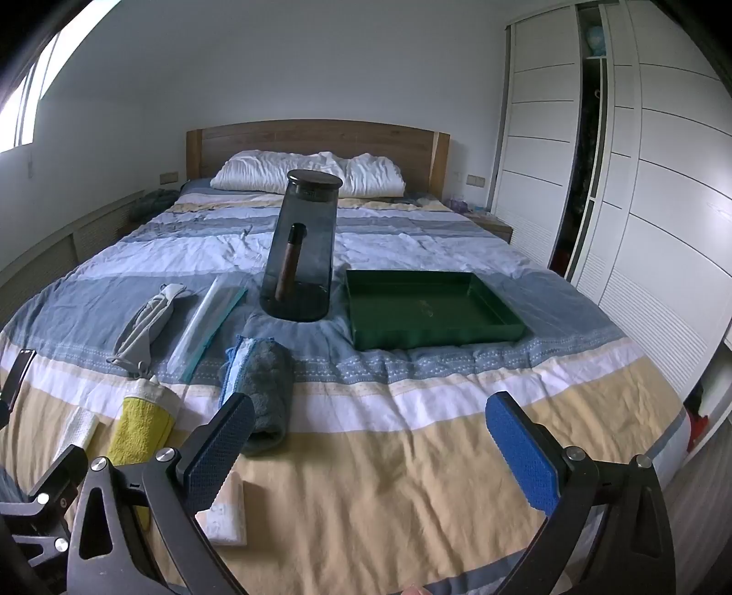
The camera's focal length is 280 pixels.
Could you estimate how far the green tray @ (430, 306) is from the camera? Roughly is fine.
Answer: 58 centimeters
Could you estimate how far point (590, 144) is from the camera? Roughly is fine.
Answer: 110 centimeters
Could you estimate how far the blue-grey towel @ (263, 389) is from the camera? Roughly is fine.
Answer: 29 centimeters
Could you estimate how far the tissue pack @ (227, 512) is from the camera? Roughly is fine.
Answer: 18 centimeters
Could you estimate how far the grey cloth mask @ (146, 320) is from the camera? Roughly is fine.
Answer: 36 centimeters
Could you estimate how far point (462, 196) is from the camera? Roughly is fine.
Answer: 203 centimeters
